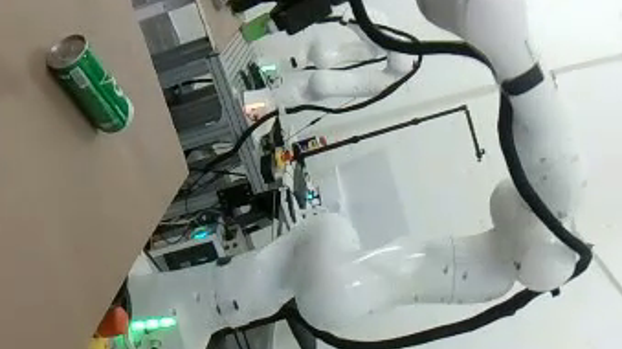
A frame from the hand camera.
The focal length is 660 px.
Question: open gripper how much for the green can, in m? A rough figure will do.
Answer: 0.05 meters.

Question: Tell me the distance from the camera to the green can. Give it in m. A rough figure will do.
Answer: 0.74 meters.

